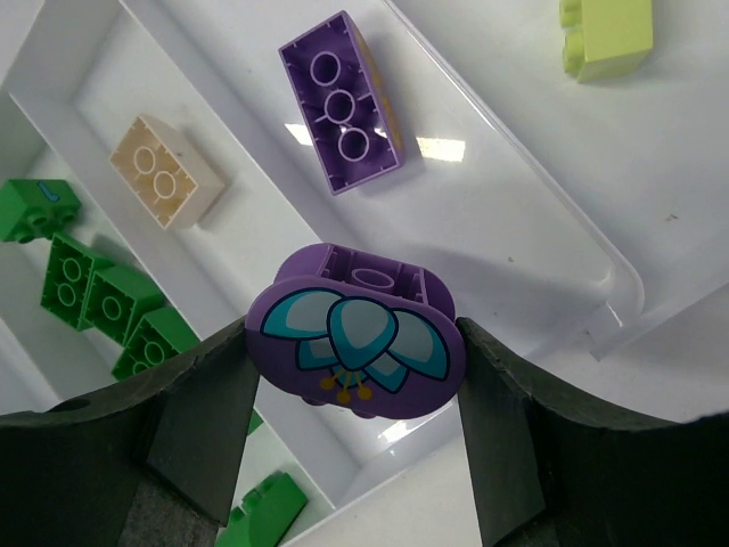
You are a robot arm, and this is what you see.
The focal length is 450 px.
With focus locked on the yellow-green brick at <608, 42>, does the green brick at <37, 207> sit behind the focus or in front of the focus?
behind the focus
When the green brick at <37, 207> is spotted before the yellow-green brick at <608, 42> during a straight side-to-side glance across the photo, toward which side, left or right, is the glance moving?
right
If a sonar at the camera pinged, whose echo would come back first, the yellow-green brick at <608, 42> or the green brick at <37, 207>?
the yellow-green brick
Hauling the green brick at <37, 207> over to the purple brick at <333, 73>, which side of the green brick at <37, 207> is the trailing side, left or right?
left
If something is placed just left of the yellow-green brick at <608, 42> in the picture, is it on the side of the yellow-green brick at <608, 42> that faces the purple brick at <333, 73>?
yes
